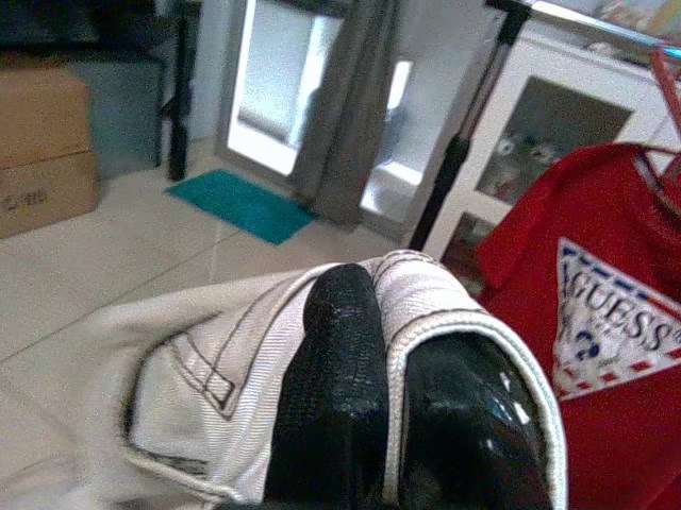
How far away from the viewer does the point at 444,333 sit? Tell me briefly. Somewhere near 6.8cm.
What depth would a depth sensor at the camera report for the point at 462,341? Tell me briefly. Estimated at 6.7cm.
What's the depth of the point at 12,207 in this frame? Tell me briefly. Roughly 110.7cm.
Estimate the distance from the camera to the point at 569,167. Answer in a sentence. It's roughly 62.0cm from the lens.
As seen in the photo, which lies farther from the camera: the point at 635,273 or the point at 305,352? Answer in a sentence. The more distant is the point at 635,273.
